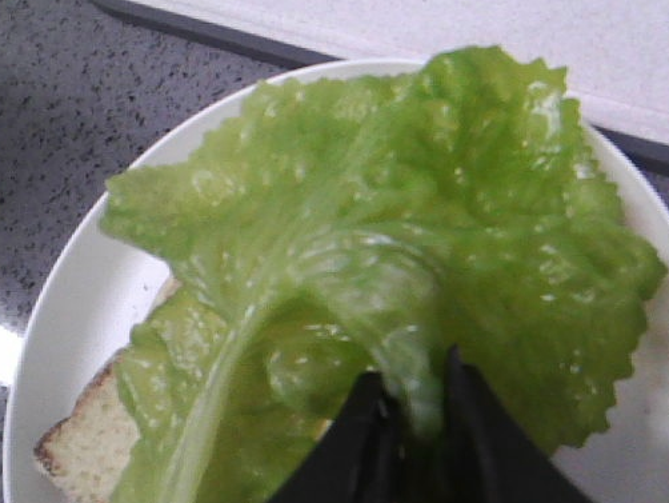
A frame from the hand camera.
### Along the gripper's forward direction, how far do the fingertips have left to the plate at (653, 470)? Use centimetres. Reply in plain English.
In the pointing direction, the distance still to close between the jaws and the plate is 2.5cm.

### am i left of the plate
Yes

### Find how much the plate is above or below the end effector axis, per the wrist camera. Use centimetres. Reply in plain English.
In end-effector coordinates, the vertical delta from the gripper's pointing axis to the plate is 3.1cm down.

